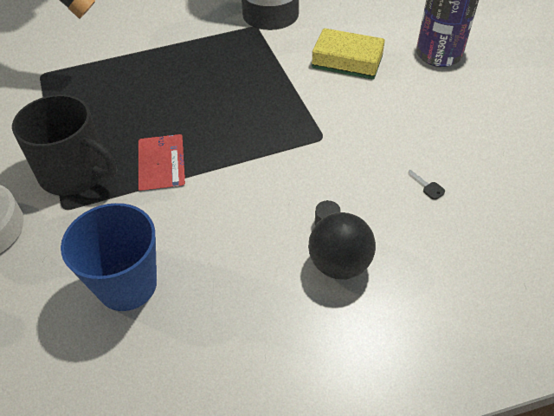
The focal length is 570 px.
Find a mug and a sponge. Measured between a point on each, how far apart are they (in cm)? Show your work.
Mug: pixel (67, 156), depth ~ 61.3 cm
Sponge: pixel (348, 53), depth ~ 77.3 cm
Offset in the image plane ~ 35.8 cm
Depth offset = 77.3 - 61.3 = 16.0 cm
Straight-line distance = sqrt(offset in the image plane**2 + depth offset**2) = sqrt(35.8**2 + 16.0**2) = 39.2 cm
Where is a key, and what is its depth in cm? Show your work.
Position in the image: (429, 188)
Opposite edges: (408, 171), (441, 196)
Size in pixels = sqrt((441 - 408)**2 + (196 - 171)**2) = 41 px
True size ~ 4.8 cm
Distance = focal length * true size / size in pixels = 570 * 4.8 / 41 = 66.7 cm
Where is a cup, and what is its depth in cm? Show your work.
Position in the image: (113, 251)
Opposite edges: (108, 204), (108, 307)
Size in pixels = 307 - 204 = 103 px
True size ~ 9.9 cm
Distance = focal length * true size / size in pixels = 570 * 9.9 / 103 = 54.8 cm
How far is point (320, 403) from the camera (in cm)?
50.1
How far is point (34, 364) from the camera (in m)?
0.528
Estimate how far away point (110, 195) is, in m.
0.655
